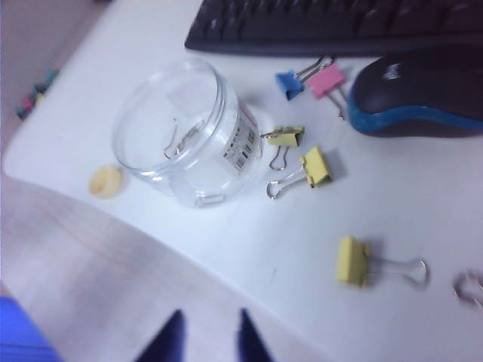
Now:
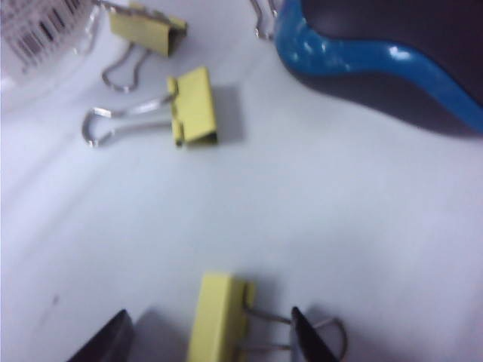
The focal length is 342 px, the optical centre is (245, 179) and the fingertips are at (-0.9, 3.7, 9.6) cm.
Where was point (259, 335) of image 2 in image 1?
[376, 269]
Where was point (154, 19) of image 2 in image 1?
[287, 133]
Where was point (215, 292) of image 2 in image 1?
[344, 246]
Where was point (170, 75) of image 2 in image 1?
[301, 155]
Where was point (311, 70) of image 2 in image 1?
[370, 130]
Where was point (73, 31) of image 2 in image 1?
[253, 150]
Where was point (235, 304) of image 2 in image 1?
[357, 252]
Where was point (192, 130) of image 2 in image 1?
[317, 177]
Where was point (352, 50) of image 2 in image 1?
[385, 115]
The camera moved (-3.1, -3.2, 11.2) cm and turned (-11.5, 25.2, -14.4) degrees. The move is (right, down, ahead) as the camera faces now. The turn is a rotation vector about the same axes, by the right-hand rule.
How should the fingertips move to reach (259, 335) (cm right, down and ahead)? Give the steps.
Match in image 1: (376, 269)
Lens distortion: small
Without the rotation = (376, 269) rotated by (11.5, -25.2, 14.4) degrees = (203, 204)
Parallax in y = 204 - 335 = -131 px
Pixels from centre = 204 - 179 = 25 px
Depth = (focal length * move down - pixels from centre * move ahead) / parallax = (342 * (-3.2) - 25 * 11.2) / (-131) = (-1094.4 - 280) / (-131) = -1374.4 / (-131) = 10.5 cm
Right of the camera = (x - centre x) * depth / focal length = (259 - 245) * 10.5 / 342 = 0.4 cm
Down from the camera = (y - centre y) * depth / focal length = (335 - 179) * 10.5 / 342 = 4.8 cm
Offset = (right, down, depth) - fingertips = (0.4, 4.8, 10.5) - (-0.9, 3.7, 9.6) = (1.3, 1.1, 0.9) cm
Would closing now pinch that exact spot? maybe
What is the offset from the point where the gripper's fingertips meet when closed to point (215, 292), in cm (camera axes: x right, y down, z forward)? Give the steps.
Match in image 1: (344, 246)
Lens distortion: small
Without the rotation = (344, 246) rotated by (11.5, -25.2, 14.4) degrees = (181, 178)
Parallax in y = 178 - 292 = -114 px
Pixels from centre = 178 - 179 = -1 px
Depth = (focal length * move down - pixels from centre * move ahead) / parallax = (342 * (-3.2) - (-1) * 11.2) / (-114) = (-1094.4 - (-11.2)) / (-114) = -1083.2 / (-114) = 9.5 cm
Right of the camera = (x - centre x) * depth / focal length = (215 - 245) * 9.5 / 342 = -0.8 cm
Down from the camera = (y - centre y) * depth / focal length = (292 - 179) * 9.5 / 342 = 3.1 cm
Offset = (right, down, depth) - fingertips = (-0.8, 3.1, 9.5) - (-0.9, 3.7, 9.6) = (0.1, -0.6, -0.1) cm
Would closing now pinch that exact spot? yes
